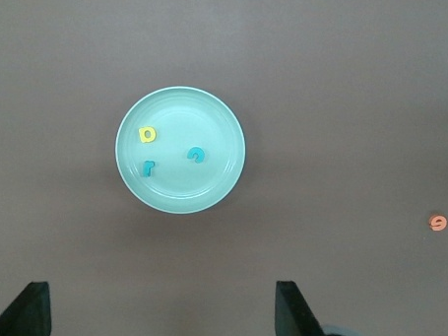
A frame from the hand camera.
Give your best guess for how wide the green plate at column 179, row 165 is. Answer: 19.7 cm
